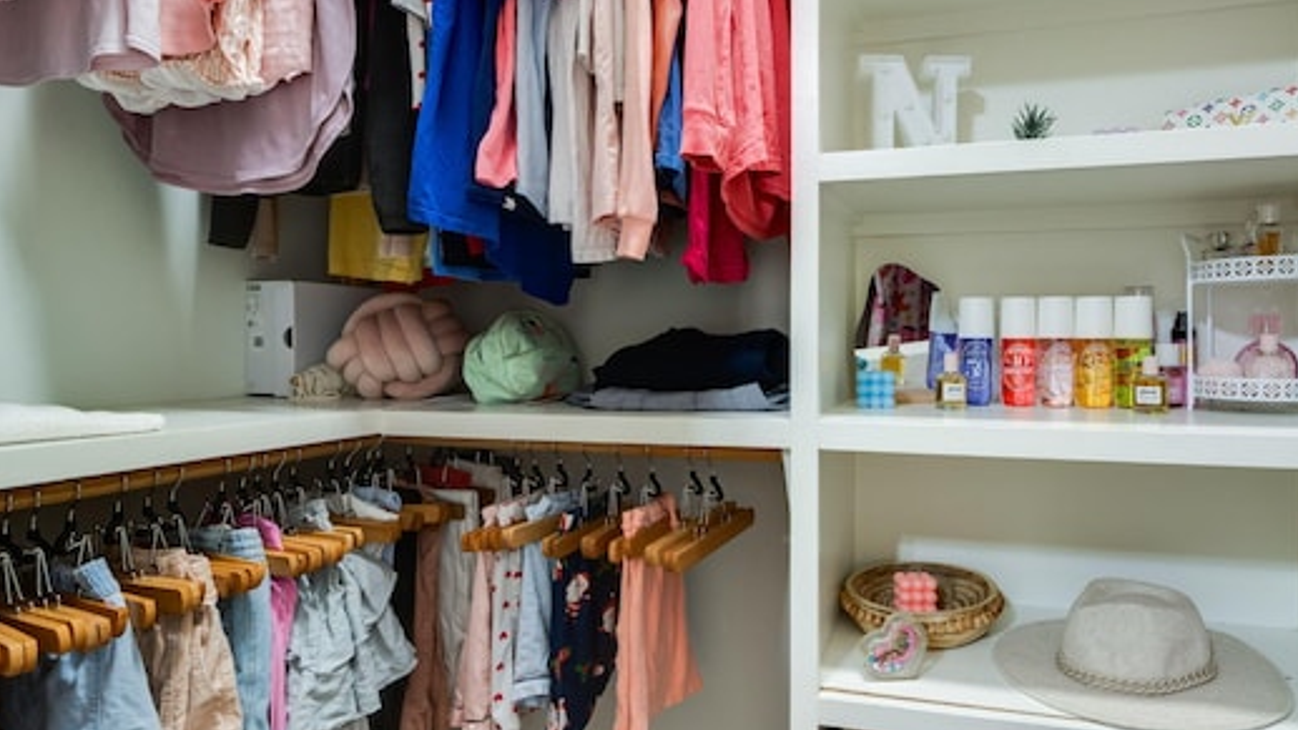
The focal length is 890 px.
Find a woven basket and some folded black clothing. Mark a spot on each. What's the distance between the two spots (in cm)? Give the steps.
Woven basket: at (942, 623), depth ≈ 121.1 cm
Folded black clothing: at (699, 362), depth ≈ 134.9 cm
Gap across the image ≈ 49.5 cm
Depth gap = 134.9 - 121.1 = 13.8 cm
Distance = √(gap across the image² + depth gap²) = √(49.5² + 13.8²) = 51.4 cm
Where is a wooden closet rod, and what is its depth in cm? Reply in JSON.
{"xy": [596, 447], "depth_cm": 128.7}
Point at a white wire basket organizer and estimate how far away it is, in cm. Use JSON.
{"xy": [1236, 294], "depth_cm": 123.0}
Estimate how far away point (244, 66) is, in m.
1.139
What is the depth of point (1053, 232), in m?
1.356
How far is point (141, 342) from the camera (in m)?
1.397
